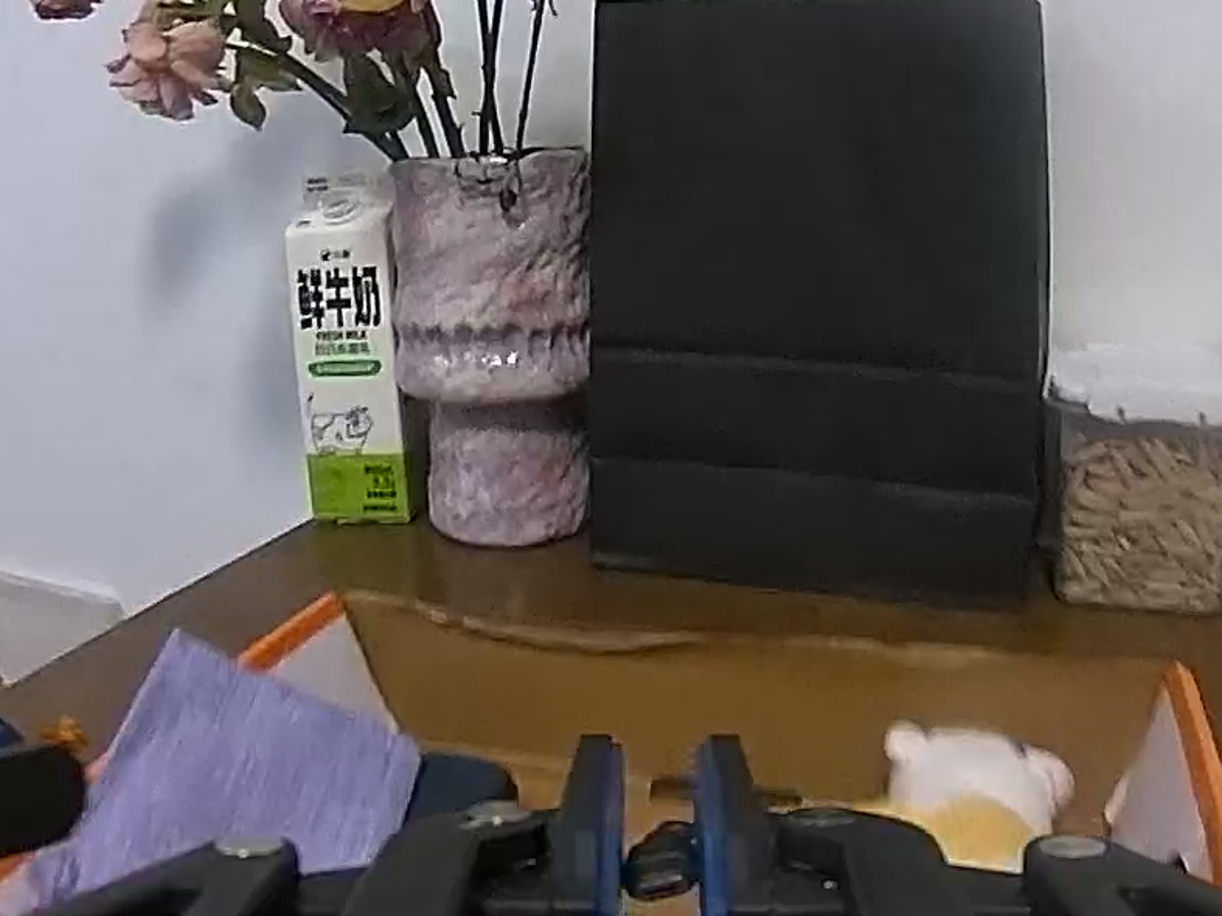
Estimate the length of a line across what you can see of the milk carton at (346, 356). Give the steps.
True size ≈ 23.2 cm
Endpoints: (333, 180), (360, 521)
Apparent size = √((360 - 333)² + (521 - 180)²) = 342 px
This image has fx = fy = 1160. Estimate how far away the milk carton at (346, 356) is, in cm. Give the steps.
Distance from the camera = focal length × true size / apparent size = 1160 × 23.2 / 342 = 78.7 cm
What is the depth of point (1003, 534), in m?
0.597
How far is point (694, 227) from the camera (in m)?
0.625
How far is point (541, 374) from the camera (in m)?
0.685
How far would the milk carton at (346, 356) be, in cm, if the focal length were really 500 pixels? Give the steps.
Distance from the camera = focal length × true size / apparent size = 500 × 23.2 / 342 = 33.9 cm
